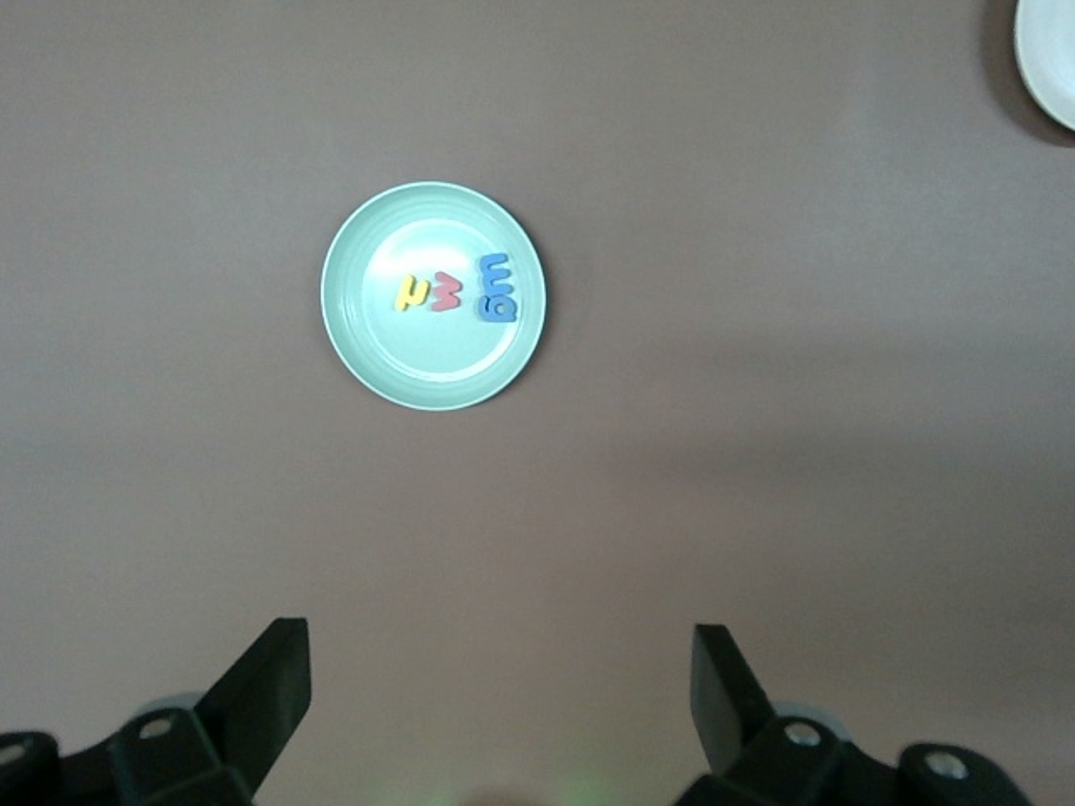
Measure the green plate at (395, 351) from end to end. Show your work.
Real size ≈ 20.0 cm
Edge pixels: (434, 182), (434, 410)
Size in the image = 410 - 182 = 228 px
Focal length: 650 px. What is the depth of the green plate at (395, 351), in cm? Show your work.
Depth = focal length × real size / size in the image = 650 × 20.0 / 228 = 57.0 cm
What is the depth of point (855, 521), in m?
0.630
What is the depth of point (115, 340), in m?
0.618
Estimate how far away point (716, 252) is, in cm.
58.4
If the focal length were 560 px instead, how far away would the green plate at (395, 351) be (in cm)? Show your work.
Depth = focal length × real size / size in the image = 560 × 20.0 / 228 = 49.1 cm
